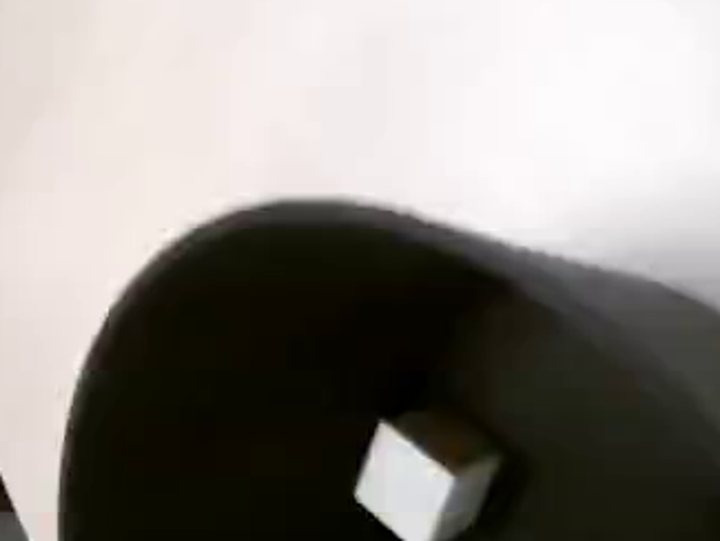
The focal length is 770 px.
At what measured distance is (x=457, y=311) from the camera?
7.04 inches

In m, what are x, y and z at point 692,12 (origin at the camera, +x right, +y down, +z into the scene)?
(0.061, -0.048, 0.160)

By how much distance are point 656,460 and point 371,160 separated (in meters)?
0.10

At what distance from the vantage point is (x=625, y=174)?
0.17m

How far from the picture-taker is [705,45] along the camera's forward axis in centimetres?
15.9

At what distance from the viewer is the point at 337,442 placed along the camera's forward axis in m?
0.18

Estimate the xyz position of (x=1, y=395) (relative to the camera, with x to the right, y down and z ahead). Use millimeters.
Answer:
(-155, 53, 313)

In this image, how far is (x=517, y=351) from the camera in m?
0.17

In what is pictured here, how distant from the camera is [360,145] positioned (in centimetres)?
20.3

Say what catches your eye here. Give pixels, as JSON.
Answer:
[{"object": "pot", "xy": [167, 435]}]

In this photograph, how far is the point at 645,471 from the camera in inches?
6.38

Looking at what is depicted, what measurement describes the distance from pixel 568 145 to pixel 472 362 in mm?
51

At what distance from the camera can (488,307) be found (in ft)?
0.58
